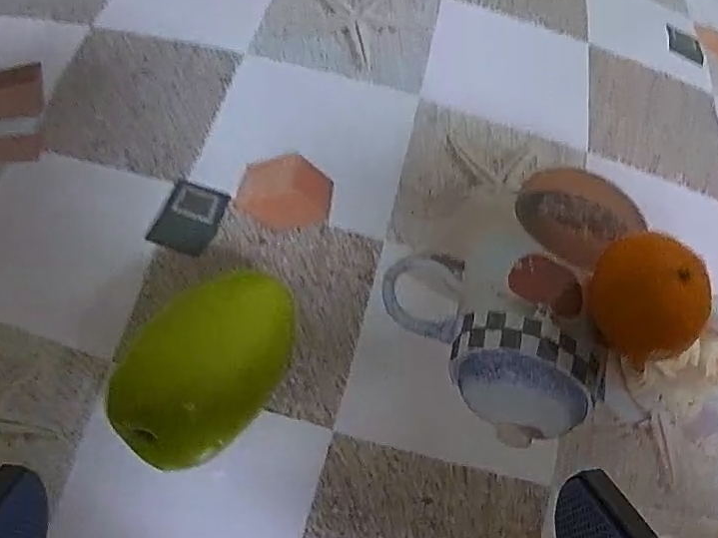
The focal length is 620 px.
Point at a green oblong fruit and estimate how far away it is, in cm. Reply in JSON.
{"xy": [202, 354], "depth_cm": 14.0}
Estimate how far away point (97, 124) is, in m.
0.202
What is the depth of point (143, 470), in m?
0.158
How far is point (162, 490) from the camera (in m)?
0.156
